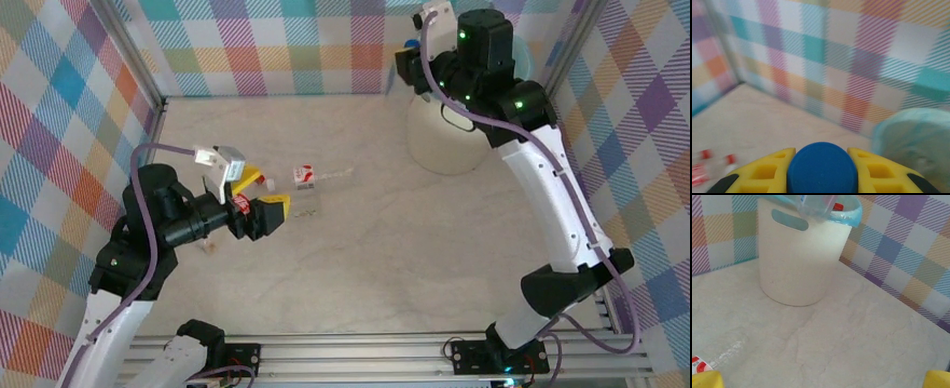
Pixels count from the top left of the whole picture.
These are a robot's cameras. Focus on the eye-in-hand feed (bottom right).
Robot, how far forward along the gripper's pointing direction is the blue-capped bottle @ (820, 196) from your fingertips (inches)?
15.0 inches
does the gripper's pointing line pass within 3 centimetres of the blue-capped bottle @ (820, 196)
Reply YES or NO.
NO
